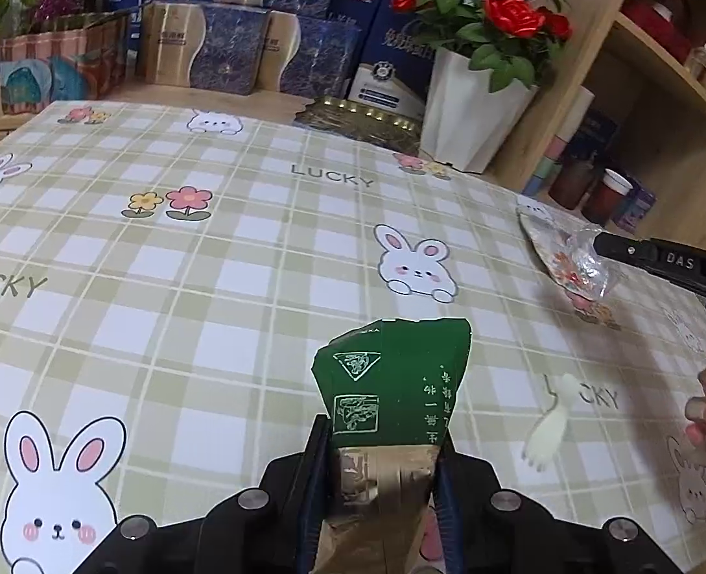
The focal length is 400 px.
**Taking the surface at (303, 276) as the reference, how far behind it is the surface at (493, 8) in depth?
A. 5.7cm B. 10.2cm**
B.

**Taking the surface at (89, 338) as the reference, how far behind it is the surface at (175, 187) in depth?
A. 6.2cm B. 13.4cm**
B.

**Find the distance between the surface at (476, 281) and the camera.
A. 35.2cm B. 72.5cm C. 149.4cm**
A.

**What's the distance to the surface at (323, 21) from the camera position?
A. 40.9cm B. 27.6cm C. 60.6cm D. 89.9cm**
C.

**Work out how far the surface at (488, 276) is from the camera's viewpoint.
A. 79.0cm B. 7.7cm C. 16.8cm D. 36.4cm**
D.

